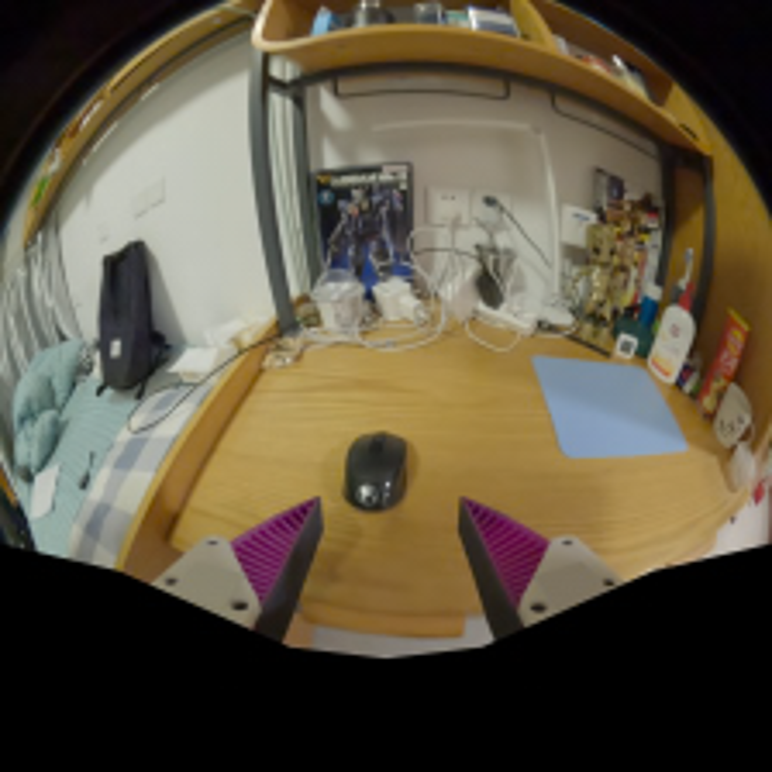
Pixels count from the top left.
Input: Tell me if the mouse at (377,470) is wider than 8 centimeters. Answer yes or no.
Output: no
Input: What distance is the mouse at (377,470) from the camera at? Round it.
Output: 28 centimeters
